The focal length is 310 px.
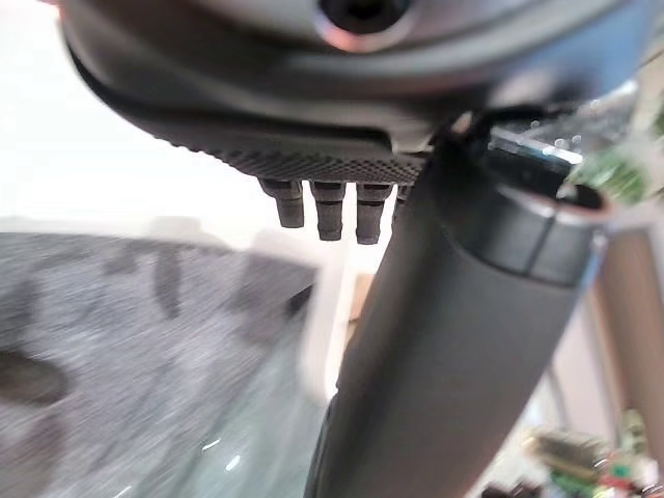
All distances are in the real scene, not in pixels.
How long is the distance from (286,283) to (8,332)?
1.481 ft

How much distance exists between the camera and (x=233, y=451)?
2.012 ft

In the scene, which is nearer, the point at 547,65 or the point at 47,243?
the point at 547,65

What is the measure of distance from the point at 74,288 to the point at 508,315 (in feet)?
2.051

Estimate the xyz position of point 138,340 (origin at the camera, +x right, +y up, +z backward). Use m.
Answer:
(-0.351, -0.137, -0.530)

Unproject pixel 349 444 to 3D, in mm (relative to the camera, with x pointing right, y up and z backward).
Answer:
(1, -39, -66)

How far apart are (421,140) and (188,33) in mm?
42

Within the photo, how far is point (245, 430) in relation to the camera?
631 millimetres

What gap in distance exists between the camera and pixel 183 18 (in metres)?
0.044

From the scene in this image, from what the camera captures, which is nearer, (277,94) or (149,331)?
(277,94)

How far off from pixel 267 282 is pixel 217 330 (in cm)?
14.3

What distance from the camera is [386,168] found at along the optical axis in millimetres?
76

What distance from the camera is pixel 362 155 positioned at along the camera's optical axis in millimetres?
68

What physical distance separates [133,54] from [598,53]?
7.0 centimetres

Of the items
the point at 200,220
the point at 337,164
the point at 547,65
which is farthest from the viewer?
the point at 200,220

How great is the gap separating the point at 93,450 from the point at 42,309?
0.746 ft

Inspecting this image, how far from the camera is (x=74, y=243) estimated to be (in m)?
0.494

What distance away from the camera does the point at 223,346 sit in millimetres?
620

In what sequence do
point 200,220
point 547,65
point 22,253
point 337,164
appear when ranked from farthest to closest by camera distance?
point 200,220 > point 22,253 > point 337,164 > point 547,65

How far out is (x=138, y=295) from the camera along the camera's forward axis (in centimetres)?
54.0

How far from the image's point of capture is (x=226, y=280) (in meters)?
0.640

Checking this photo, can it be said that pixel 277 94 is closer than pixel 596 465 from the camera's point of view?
Yes

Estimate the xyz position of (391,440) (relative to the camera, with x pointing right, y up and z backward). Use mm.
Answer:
(9, -36, -63)
